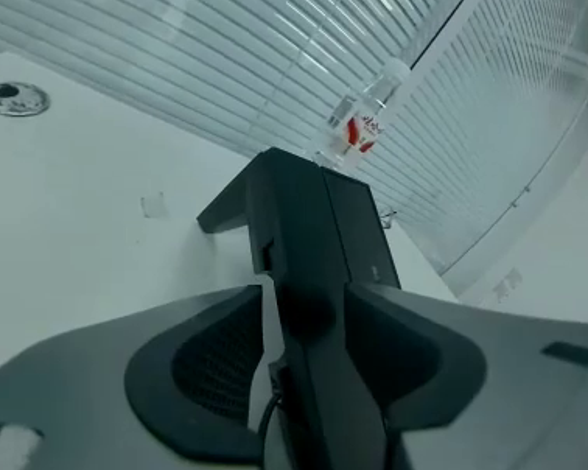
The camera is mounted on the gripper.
The depth of point (94, 91) is 10 in.
In camera coordinates, point (252, 22) has a depth of 9 in.
Point (129, 288) is at a depth of 7 in.
The distance from the camera to point (269, 105) is 13 in.
Going straight from point (129, 288) to point (94, 91) covers 12 in.
The estimated distance from point (215, 25) to point (92, 72) is 8 in.
